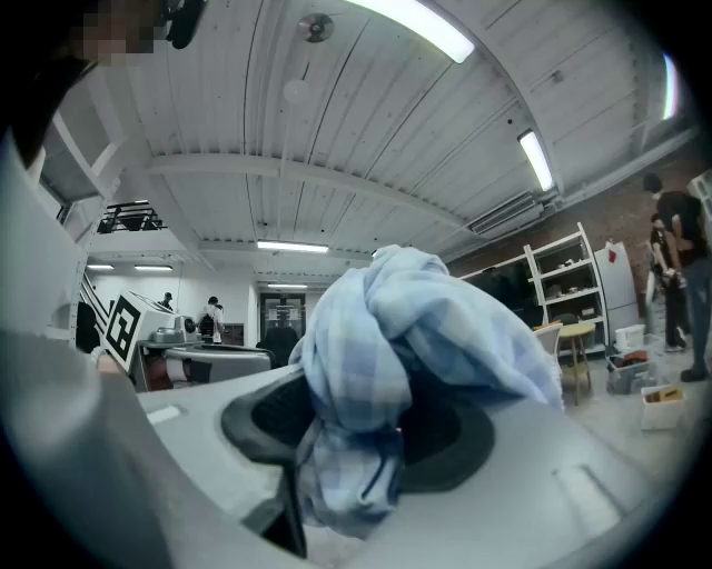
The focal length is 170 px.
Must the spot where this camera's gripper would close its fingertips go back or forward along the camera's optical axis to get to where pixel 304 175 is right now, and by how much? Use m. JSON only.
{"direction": "forward", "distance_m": 1.607}

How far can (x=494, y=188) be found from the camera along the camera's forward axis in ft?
7.063

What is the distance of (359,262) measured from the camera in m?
5.095

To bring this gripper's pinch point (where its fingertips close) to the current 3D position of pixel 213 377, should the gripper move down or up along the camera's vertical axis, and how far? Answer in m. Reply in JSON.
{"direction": "down", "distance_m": 0.027}

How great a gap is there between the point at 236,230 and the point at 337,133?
8.597 ft

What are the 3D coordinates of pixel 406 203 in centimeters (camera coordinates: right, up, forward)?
(77.0, 127.0, 237.4)

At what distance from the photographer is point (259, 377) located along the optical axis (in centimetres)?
6.5

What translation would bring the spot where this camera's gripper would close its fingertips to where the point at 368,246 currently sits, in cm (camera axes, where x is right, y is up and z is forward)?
(31.4, 106.3, 403.2)

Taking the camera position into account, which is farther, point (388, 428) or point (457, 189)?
point (457, 189)

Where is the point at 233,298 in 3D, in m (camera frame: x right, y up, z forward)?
(-3.347, -0.329, 3.945)

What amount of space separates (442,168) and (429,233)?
192.2 centimetres

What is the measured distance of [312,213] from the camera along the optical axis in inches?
107.90

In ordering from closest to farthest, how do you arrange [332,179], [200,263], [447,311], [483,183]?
[447,311] → [332,179] → [483,183] → [200,263]

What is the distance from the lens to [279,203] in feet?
6.983

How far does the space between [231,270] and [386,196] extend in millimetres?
4456

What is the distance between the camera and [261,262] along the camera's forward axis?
4384 mm

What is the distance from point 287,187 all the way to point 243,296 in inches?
133.39

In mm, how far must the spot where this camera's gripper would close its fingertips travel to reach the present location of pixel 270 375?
51

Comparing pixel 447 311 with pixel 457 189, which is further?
pixel 457 189

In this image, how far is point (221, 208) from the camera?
85.62 inches

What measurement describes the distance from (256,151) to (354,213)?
182.0 centimetres

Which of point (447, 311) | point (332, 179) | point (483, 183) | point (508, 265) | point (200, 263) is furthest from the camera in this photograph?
point (200, 263)

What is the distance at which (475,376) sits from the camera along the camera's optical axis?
0.061 meters

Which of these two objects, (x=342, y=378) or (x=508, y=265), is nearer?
(x=342, y=378)

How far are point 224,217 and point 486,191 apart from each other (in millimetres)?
4629

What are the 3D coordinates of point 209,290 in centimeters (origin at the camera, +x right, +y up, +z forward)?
(-396.5, -11.7, 368.0)

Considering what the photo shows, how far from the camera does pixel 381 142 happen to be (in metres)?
1.573
